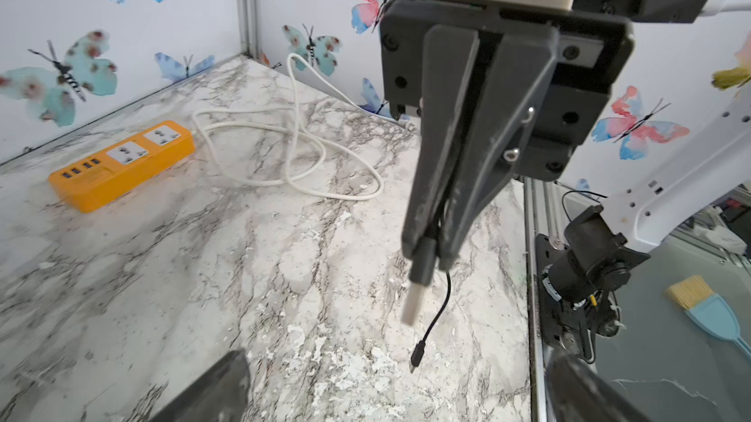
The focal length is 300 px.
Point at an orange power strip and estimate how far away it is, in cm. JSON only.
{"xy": [109, 172], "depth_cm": 38.1}
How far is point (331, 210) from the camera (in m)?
0.482
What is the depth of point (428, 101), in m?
0.102
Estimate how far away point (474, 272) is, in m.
0.483
